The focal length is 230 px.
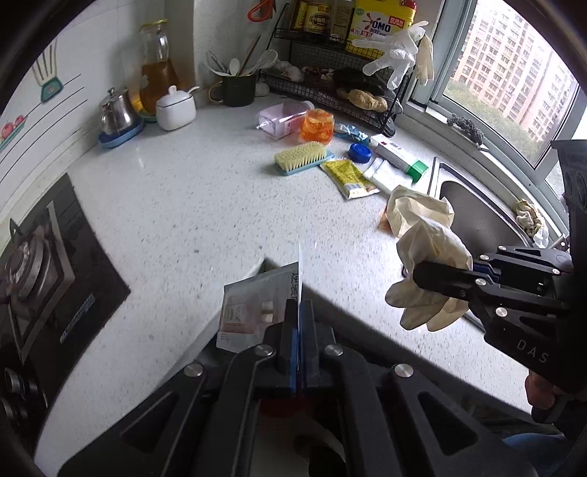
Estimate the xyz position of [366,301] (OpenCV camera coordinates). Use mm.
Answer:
(82, 65, 248)

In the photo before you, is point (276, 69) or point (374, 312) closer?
point (374, 312)

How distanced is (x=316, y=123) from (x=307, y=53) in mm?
367

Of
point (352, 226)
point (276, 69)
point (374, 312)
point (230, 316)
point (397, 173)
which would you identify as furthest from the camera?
point (276, 69)

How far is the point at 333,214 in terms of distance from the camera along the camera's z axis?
0.31m

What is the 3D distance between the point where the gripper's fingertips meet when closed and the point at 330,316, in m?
0.14

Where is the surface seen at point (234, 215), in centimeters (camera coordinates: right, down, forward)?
(-8.2, -4.0, 28.9)

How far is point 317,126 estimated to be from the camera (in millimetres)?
367

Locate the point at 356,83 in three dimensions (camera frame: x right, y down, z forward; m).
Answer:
(0.146, -0.393, 0.425)

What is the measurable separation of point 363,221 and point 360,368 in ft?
0.88

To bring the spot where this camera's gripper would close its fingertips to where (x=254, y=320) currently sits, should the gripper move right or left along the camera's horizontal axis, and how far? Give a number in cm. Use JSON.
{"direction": "left", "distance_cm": 2.7}

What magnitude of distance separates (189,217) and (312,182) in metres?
0.19

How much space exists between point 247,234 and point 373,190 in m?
0.21

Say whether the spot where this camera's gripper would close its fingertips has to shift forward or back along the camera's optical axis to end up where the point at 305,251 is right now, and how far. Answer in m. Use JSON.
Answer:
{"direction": "forward", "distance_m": 0.143}

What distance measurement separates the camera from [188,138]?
38.2 centimetres

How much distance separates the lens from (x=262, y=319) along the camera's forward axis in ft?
0.45

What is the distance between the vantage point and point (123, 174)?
31.1 centimetres

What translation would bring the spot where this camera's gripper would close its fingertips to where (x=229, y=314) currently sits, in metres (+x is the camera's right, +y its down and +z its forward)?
(-0.049, 0.016, 0.026)

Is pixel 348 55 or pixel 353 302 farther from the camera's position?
pixel 348 55

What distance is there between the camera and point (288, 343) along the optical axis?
0.08 metres

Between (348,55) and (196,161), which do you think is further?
(348,55)

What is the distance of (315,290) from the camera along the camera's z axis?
24.9 centimetres

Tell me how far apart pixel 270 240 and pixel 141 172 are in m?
0.28

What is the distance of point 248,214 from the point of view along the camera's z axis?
0.29 m

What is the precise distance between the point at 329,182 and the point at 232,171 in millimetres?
156

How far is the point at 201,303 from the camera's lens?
8.74 inches

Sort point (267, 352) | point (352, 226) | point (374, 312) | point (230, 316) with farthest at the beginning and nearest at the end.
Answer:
point (352, 226) → point (374, 312) → point (230, 316) → point (267, 352)
